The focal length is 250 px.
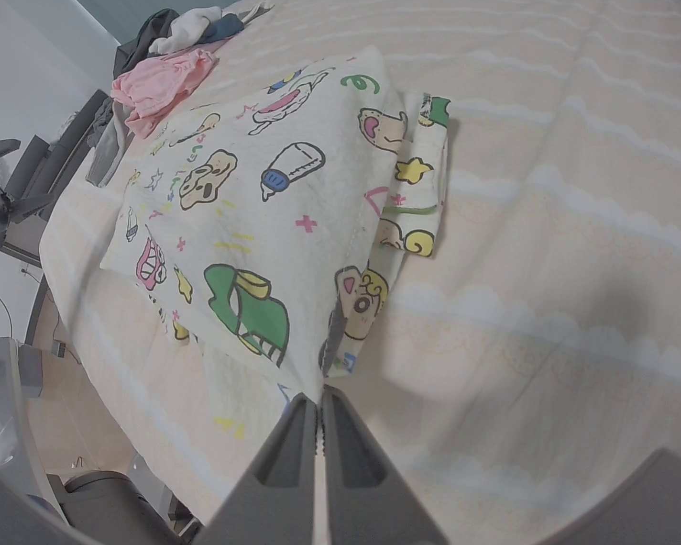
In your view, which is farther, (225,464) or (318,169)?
(225,464)

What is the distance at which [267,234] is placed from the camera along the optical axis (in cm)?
9.5

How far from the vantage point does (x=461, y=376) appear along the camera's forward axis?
0.11 metres

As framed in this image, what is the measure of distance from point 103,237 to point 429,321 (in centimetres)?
43.8

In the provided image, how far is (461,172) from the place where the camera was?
14.1 cm

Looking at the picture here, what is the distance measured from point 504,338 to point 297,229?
0.350 feet

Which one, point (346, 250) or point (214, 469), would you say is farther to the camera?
point (214, 469)

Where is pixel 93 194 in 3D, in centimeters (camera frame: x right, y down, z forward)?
(-53.7, -17.0, 36.9)

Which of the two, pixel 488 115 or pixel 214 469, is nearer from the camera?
pixel 214 469

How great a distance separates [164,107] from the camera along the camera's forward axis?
33.8cm

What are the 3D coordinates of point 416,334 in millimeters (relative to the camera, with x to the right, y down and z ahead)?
(38, 30, 119)

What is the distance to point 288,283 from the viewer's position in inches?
3.45

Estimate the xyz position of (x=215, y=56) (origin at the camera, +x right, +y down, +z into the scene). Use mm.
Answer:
(-258, -467, 378)

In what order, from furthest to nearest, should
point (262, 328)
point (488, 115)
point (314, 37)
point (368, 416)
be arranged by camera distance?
point (314, 37) > point (488, 115) > point (368, 416) > point (262, 328)

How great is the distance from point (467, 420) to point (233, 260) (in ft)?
0.41

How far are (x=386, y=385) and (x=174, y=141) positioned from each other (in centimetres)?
24.2

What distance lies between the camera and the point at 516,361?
10.1 cm

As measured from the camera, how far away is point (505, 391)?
98 mm

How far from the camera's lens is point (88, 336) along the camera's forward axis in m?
0.21

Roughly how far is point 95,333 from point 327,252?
32.0 centimetres

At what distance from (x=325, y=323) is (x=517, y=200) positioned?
127 mm

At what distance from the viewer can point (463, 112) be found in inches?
6.11

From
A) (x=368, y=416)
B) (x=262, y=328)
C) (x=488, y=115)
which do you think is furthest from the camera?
(x=488, y=115)
